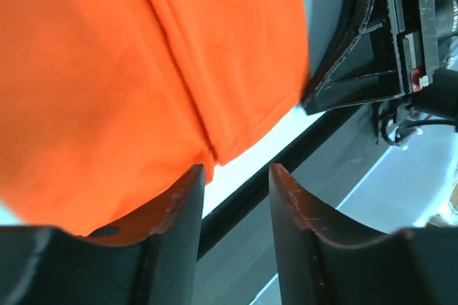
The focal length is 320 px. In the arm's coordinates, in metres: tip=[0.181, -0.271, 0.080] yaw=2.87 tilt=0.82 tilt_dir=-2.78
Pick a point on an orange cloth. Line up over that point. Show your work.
Orange cloth: pixel (139, 57)
Where the gripper would land: (160, 120)
Error right in the image ≈ -0.008 m
Error up in the image ≈ 0.039 m
Image right, in the arm's axes = (cos(yaw), sin(yaw)) = (cos(2.87), sin(2.87)) = (-0.963, 0.268)
Image up, in the arm's axes = (-sin(yaw), cos(yaw)) = (-0.268, -0.963)
Move = error right × image right + error up × image up = -0.008 × (-0.963, 0.268) + 0.039 × (-0.268, -0.963) = (-0.003, -0.040) m
Target = tip + move = (0.181, -0.271) + (-0.003, -0.040) = (0.178, -0.311) m
Distance to move = √((-0.003)² + (-0.040)²) = 0.040 m
Lined up before the move (within 0.02 m)? 0.040 ≥ 0.02, so no
